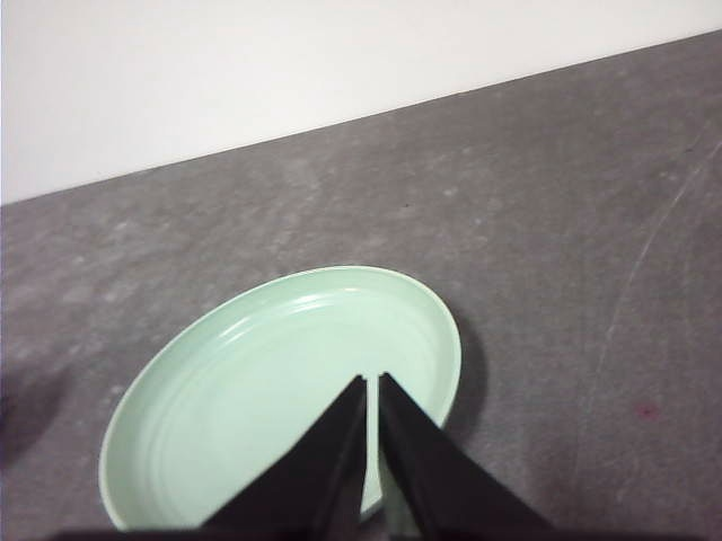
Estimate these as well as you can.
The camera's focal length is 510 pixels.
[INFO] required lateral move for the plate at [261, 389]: Left
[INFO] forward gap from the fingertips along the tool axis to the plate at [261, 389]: 16.1 centimetres
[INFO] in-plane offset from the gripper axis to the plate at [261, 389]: Left 6.7 centimetres, down 11.0 centimetres
